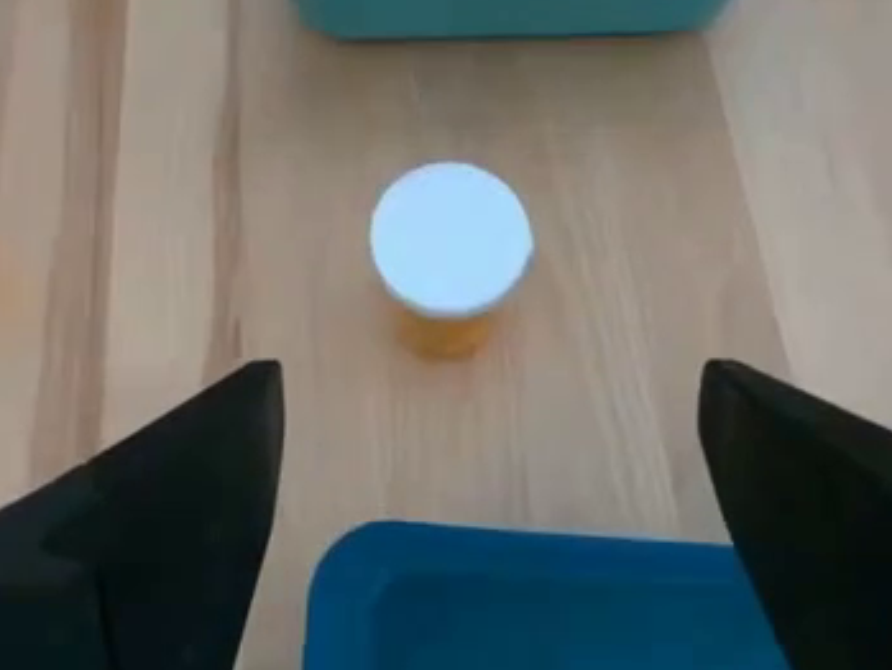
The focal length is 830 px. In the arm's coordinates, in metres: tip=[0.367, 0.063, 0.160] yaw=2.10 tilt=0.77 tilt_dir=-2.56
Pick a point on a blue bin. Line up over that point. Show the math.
Blue bin: at (532, 602)
Where the gripper would land: (470, 517)
Offset right in the picture ≈ 0.018 m
Offset up in the picture ≈ -0.026 m
Picture right, in the arm's axes = (cos(yaw), sin(yaw)) = (cos(2.10), sin(2.10)) = (-0.505, 0.863)
Picture up, in the arm's axes = (-sin(yaw), cos(yaw)) = (-0.863, -0.505)
Move = offset right × picture right + offset up × picture up = 0.018 × (-0.505, 0.863) + (-0.026) × (-0.863, -0.505) = (0.013, 0.029) m
Goal = tip + move = (0.367, 0.063) + (0.013, 0.029) = (0.380, 0.092) m
Distance to move = √(0.013² + 0.029²) = 0.032 m
Already lined up (within 0.02 m)? 0.032 ≥ 0.02, so no
